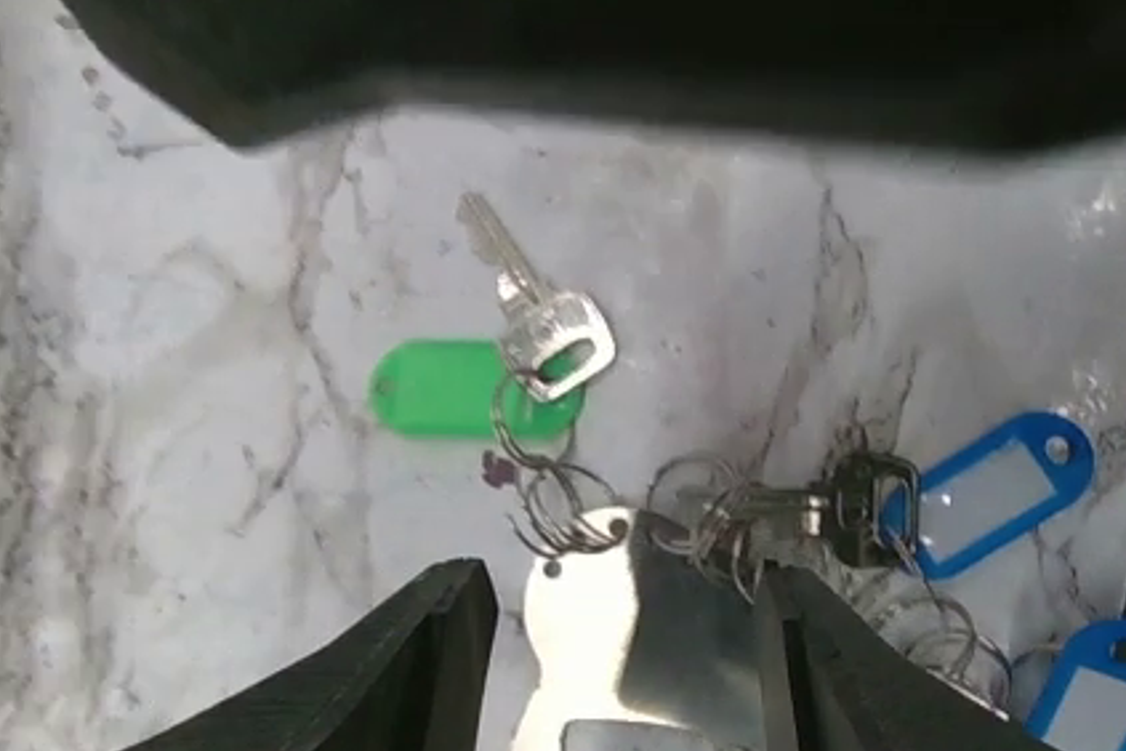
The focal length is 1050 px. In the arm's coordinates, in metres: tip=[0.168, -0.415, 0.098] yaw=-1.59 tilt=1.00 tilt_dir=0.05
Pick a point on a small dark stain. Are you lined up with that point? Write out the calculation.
Small dark stain: at (496, 470)
Where the gripper would land if it went straight down: (676, 587)
Error right in the image ≈ -0.042 m
Error up in the image ≈ 0.026 m
Image right, in the arm's axes = (cos(yaw), sin(yaw)) = (cos(-1.59), sin(-1.59)) = (-0.019, -1.000)
Image up, in the arm's axes = (-sin(yaw), cos(yaw)) = (1.000, -0.019)
Move = error right * image right + error up * image up = -0.042 * (-0.019, -1.000) + 0.026 * (1.000, -0.019) = (0.027, 0.042) m
Target = tip + move = (0.168, -0.415) + (0.027, 0.042) = (0.195, -0.373) m
Distance to move = sqrt(0.027^2 + 0.042^2) = 0.050 m
Lined up (within 0.02 m)? 0.050 >= 0.02, so no
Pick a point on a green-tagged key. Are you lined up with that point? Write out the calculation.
Green-tagged key: at (432, 384)
Where the gripper would land if it went straight down: (676, 587)
Error right in the image ≈ -0.056 m
Error up in the image ≈ 0.046 m
Image right, in the arm's axes = (cos(yaw), sin(yaw)) = (cos(-1.59), sin(-1.59)) = (-0.019, -1.000)
Image up, in the arm's axes = (-sin(yaw), cos(yaw)) = (1.000, -0.019)
Move = error right * image right + error up * image up = -0.056 * (-0.019, -1.000) + 0.046 * (1.000, -0.019) = (0.047, 0.055) m
Target = tip + move = (0.168, -0.415) + (0.047, 0.055) = (0.215, -0.360) m
Distance to move = sqrt(0.047^2 + 0.055^2) = 0.072 m
Lined up (within 0.02 m)? 0.072 >= 0.02, so no
